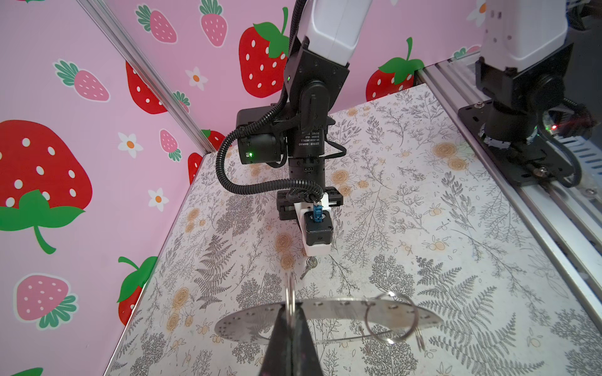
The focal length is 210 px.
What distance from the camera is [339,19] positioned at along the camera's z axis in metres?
0.209

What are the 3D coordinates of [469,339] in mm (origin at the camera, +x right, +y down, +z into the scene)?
(208, 155, 246)

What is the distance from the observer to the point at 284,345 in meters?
0.070

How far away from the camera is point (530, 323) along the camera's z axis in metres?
0.236

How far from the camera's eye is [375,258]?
33.7 cm

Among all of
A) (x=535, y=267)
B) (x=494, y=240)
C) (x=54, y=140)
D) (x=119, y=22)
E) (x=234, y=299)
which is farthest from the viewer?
(x=119, y=22)

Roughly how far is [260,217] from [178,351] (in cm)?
26.9

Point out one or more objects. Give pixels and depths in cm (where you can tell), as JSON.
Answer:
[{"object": "key", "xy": [309, 265], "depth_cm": 37.1}, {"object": "keyring", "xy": [392, 318]}]

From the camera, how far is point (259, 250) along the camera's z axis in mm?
430

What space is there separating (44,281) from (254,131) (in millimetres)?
451

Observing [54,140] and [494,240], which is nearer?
[494,240]

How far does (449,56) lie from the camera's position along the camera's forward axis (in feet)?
1.837

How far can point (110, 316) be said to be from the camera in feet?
1.455

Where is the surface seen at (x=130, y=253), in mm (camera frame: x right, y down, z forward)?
(-387, 125, 504)

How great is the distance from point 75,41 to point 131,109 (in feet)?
0.503

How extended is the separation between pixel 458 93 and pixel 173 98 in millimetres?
788

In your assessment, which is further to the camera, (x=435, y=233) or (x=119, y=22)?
(x=119, y=22)

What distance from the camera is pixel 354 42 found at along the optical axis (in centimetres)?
22.3
